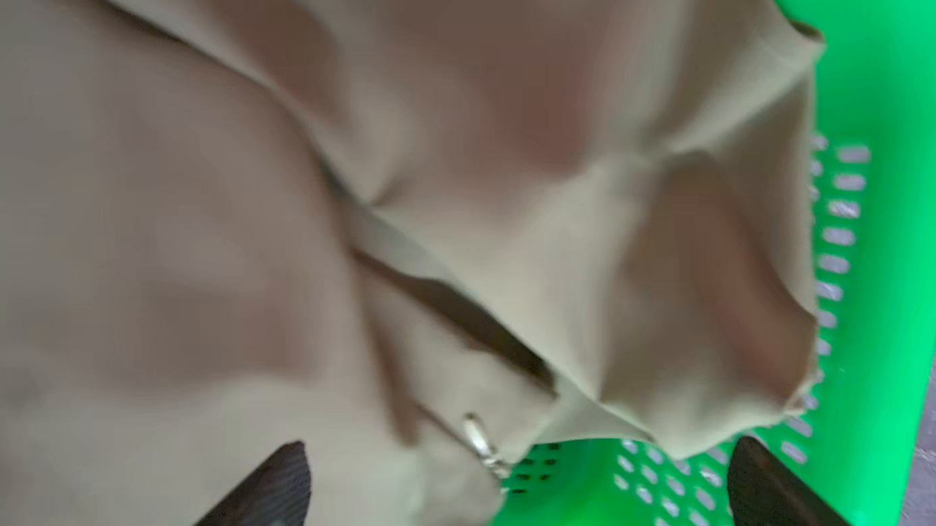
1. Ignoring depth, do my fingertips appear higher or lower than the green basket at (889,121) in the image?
In the image, the fingertips appear lower than the green basket at (889,121).
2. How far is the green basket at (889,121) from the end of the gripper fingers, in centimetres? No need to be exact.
Around 13 cm to the green basket at (889,121).
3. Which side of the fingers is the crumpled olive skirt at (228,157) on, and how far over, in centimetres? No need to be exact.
Roughly 7 cm left.
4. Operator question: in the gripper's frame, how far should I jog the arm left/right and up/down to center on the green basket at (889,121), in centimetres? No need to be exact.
It's 10 cm right and 5 cm up.
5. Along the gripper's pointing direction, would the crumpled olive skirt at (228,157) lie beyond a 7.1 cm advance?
Nope
